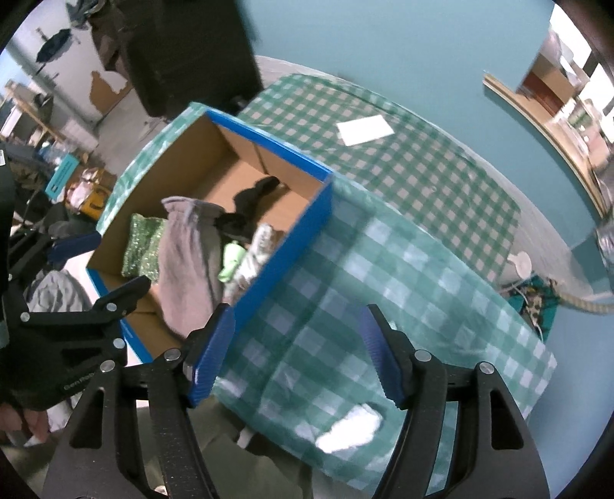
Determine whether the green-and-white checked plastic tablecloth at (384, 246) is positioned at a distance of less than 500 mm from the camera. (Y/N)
Y
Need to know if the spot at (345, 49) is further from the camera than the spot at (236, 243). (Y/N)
Y
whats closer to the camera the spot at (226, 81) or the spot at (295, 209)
the spot at (295, 209)
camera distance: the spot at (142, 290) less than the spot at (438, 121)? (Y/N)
Y
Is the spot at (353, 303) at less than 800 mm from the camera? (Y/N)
Y
